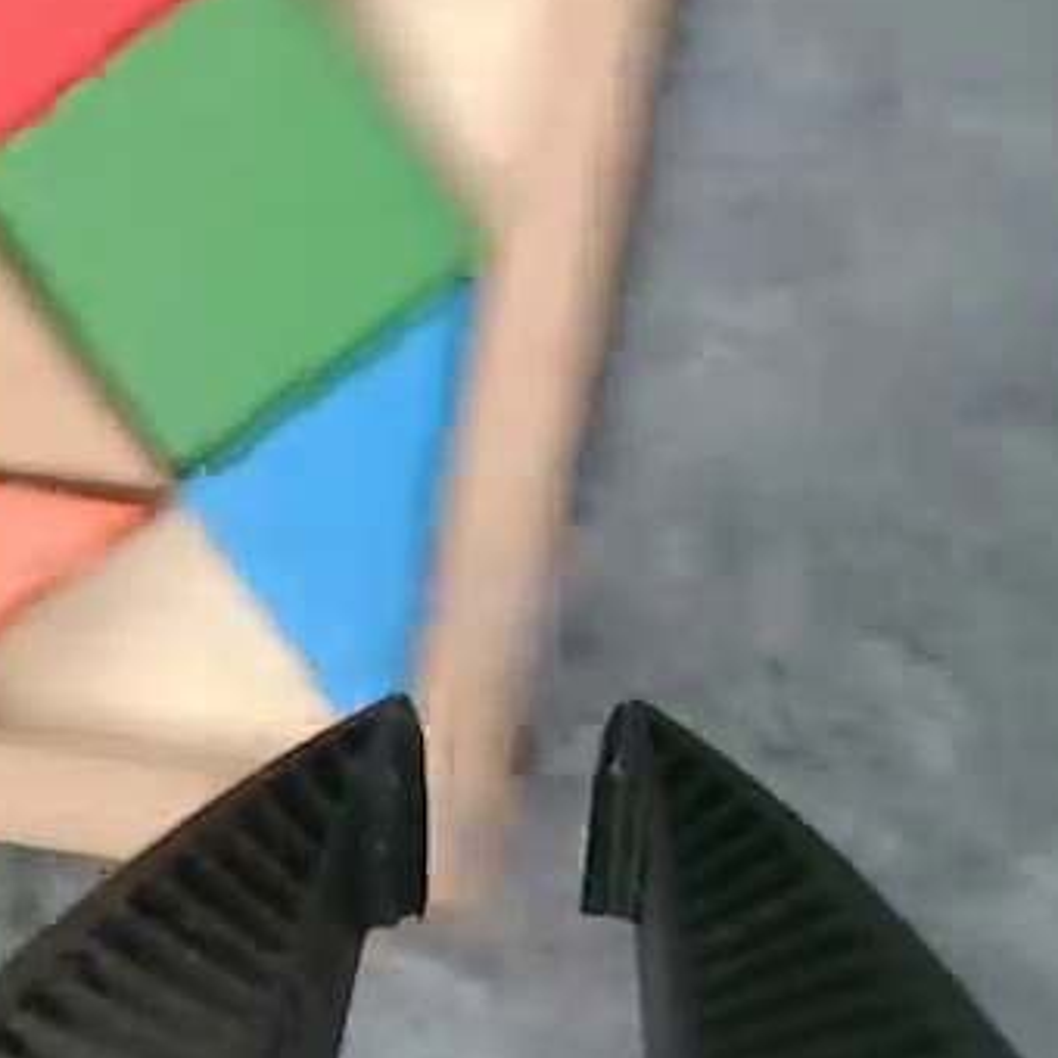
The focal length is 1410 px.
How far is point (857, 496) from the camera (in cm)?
14.9
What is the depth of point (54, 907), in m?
0.160
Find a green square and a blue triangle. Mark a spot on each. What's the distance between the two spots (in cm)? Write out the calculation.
Green square: pixel (225, 213), depth ≈ 14.7 cm
Blue triangle: pixel (322, 511), depth ≈ 15.0 cm
Gap in the image plane ≈ 3.2 cm
Depth gap = 15.0 − 14.7 = 0.3 cm
Total distance = √(gap in the image plane² + depth gap²) = √(3.2² + 0.3²) = 3.2 cm
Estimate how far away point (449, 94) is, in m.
0.149
